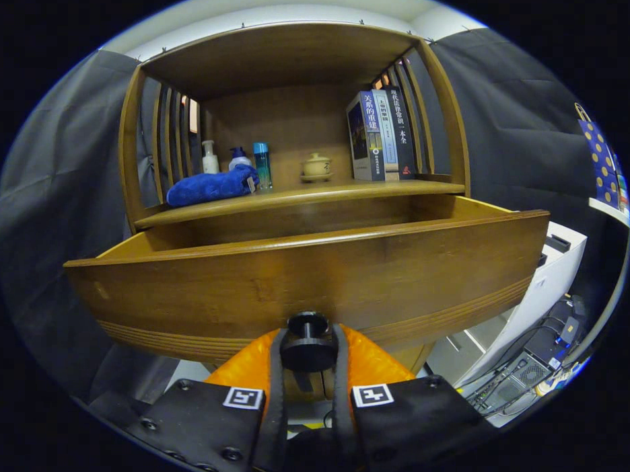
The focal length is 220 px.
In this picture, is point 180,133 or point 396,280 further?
point 180,133

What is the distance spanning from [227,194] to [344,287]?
321mm

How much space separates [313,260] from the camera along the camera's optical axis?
0.473 feet

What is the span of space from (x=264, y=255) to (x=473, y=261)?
174 mm

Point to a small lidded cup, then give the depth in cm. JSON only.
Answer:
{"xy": [316, 167], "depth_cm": 51.9}

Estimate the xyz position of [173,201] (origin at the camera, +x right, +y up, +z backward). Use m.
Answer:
(-0.283, 0.083, -0.372)

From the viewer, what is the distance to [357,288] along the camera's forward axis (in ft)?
0.503

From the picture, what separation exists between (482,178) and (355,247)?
1.206 m

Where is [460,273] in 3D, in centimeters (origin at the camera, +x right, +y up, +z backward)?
(12.7, -3.7, -15.9)

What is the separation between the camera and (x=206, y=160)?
52.4cm

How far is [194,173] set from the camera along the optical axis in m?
0.495

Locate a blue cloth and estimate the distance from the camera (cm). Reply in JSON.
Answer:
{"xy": [211, 185], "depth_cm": 37.3}

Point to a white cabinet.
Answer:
(540, 288)

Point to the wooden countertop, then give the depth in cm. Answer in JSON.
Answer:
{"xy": [305, 194], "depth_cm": 28.5}

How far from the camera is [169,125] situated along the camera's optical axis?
34.7cm

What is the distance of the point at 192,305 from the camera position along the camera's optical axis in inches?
5.77

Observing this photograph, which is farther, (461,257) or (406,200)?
(406,200)

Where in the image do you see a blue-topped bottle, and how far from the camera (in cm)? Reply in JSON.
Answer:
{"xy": [238, 156], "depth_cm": 53.4}

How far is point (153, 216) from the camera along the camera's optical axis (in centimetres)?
30.3

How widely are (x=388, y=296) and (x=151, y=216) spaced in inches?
15.61

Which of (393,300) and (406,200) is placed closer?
(393,300)

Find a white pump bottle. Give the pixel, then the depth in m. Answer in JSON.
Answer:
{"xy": [209, 158], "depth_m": 0.526}

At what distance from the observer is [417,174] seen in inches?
17.06
